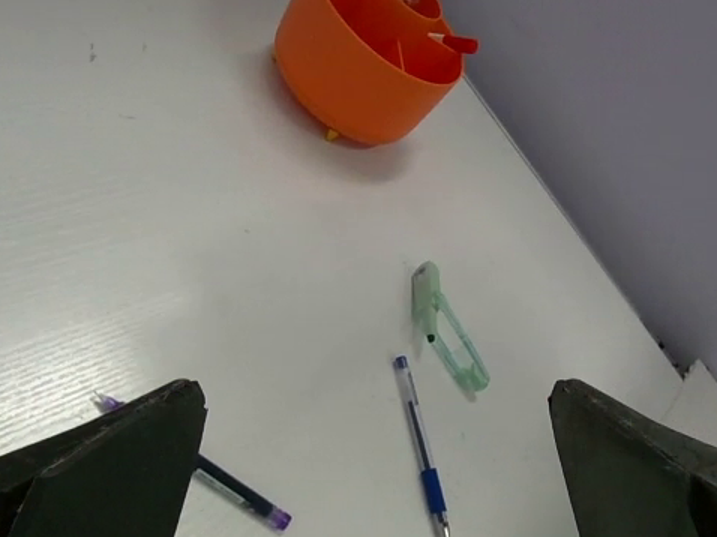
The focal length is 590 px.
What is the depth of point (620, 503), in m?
0.11
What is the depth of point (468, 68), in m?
0.79
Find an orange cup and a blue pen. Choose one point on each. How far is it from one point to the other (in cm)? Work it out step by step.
Orange cup: at (356, 54), depth ≈ 43.7 cm
Blue pen: at (405, 384), depth ≈ 42.5 cm
Offset across the image ≈ 24.8 cm
Depth offset = 43.7 − 42.5 = 1.2 cm
Straight-line distance = √(offset across the image² + depth offset²) = √(24.8² + 1.2²) = 24.8 cm
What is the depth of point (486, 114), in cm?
71.1
